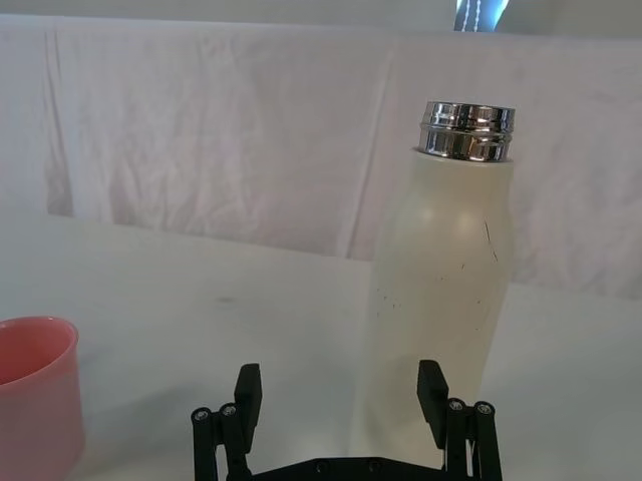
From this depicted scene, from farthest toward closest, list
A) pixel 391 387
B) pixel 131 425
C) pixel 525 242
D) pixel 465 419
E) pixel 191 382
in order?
1. pixel 525 242
2. pixel 191 382
3. pixel 131 425
4. pixel 391 387
5. pixel 465 419

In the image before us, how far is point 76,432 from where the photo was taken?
0.791ft

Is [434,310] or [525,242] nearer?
[434,310]

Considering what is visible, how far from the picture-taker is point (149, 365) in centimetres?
33.6

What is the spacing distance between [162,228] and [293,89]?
34.0 cm

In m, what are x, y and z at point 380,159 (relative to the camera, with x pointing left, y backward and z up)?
(-0.083, -0.579, 0.128)

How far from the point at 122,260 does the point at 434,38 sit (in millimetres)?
509

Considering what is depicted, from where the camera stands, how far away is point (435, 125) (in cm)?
16.3

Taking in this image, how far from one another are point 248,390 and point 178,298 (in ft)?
1.04

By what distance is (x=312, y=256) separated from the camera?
1.923 feet

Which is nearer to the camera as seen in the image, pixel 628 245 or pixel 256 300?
pixel 256 300

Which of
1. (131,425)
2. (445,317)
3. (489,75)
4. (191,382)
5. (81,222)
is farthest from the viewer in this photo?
(81,222)

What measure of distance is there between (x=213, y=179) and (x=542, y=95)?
0.49 meters

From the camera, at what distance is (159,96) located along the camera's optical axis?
24.38 inches

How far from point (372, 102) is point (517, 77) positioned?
0.19 m

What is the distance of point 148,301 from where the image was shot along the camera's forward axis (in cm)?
43.7

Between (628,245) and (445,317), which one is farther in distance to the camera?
(628,245)

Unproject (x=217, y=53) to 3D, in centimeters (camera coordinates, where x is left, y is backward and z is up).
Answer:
(15.7, -57.8, 28.5)

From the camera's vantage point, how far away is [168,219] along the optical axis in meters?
0.69

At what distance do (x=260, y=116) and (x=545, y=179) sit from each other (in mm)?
419

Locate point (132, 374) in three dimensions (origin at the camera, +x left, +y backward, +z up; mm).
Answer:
(159, -326, -106)

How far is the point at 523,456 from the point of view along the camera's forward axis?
270mm

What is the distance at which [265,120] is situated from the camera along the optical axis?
23.45 inches
